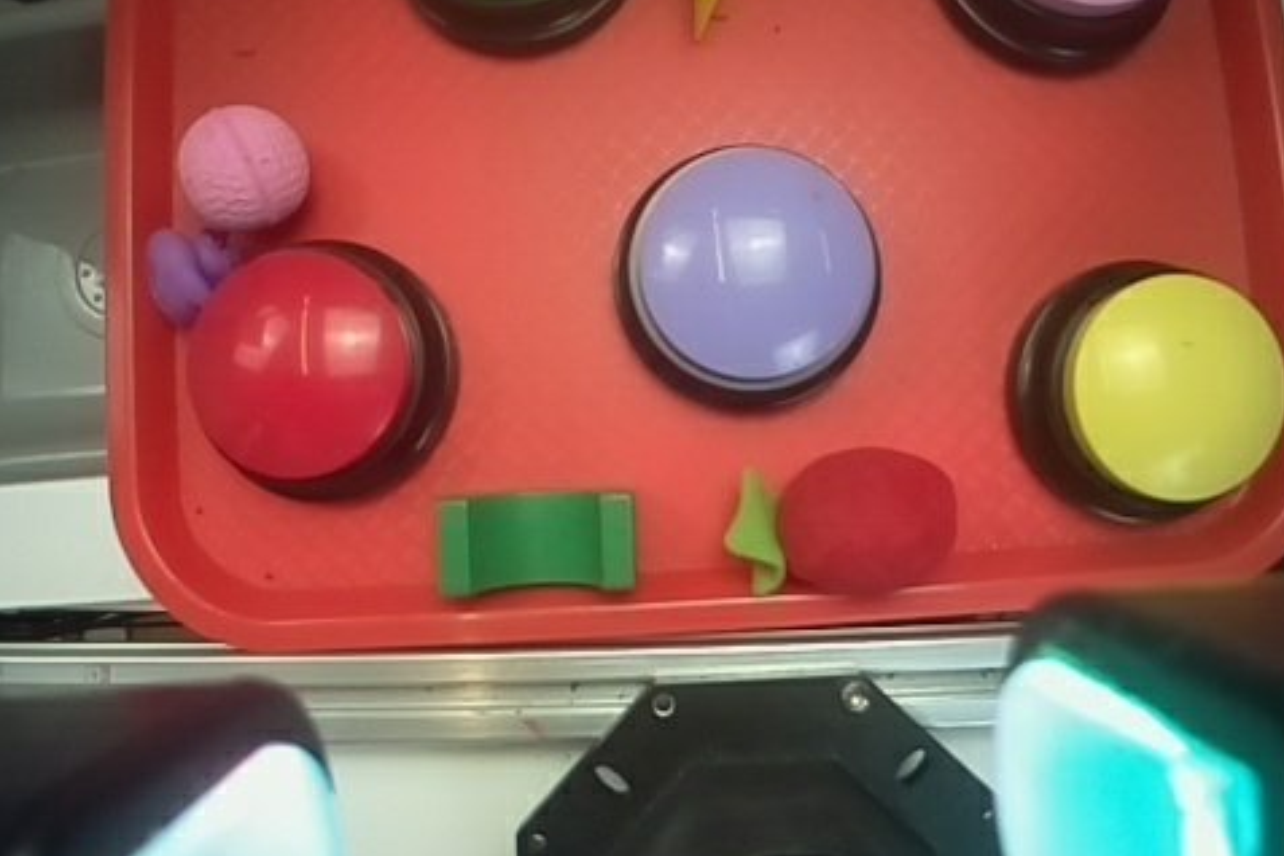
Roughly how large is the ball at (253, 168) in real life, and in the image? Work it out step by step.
Real size ≈ 4.0 cm
Opposite edges: (179, 168), (308, 168)
Size in the image = 308 - 179 = 129 px
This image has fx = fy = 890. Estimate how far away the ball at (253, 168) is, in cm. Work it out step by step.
Distance = focal length * real size / size in the image = 890 * 4.0 / 129 = 27.6 cm
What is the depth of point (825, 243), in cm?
28.1
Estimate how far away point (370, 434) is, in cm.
27.0
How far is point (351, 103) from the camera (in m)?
0.307
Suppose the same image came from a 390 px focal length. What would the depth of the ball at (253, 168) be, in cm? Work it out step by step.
Distance = focal length * real size / size in the image = 390 * 4.0 / 129 = 12.1 cm
